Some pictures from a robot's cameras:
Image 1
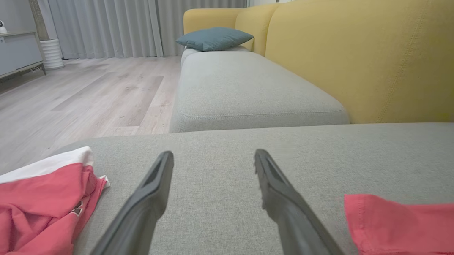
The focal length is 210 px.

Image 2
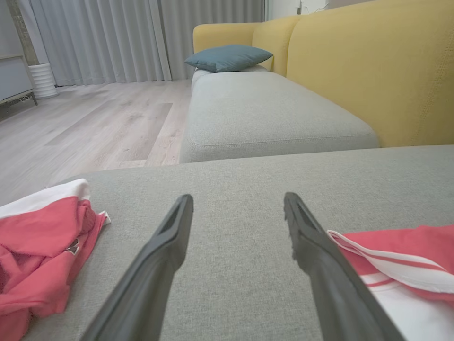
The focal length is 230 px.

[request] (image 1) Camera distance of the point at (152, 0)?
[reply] 3.168 m.
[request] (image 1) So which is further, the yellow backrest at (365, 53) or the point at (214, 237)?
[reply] The yellow backrest at (365, 53).
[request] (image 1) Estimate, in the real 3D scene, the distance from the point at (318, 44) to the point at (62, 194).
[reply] 0.994 m.
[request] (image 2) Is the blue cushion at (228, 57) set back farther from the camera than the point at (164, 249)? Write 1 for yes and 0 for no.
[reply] 1
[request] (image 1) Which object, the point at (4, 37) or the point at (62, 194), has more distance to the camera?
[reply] The point at (4, 37).
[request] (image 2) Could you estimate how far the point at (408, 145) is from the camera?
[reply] 0.601 m.
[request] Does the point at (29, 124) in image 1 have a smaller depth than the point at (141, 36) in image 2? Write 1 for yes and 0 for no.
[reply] 1
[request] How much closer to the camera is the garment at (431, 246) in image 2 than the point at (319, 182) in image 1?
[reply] 0.112 m.
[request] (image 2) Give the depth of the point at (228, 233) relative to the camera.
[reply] 0.257 m.
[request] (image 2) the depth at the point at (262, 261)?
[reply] 0.223 m.
